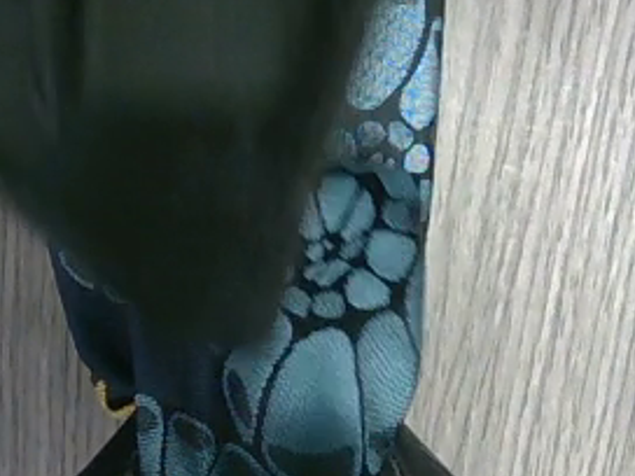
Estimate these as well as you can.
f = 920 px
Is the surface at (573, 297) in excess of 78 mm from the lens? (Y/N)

Y.

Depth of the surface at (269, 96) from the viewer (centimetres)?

8.4 cm.

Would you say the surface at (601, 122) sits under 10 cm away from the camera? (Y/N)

N.

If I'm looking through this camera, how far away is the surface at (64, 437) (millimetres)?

151 mm.

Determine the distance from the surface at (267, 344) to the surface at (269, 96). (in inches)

1.5 in.

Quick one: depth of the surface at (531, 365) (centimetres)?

15.5 cm.

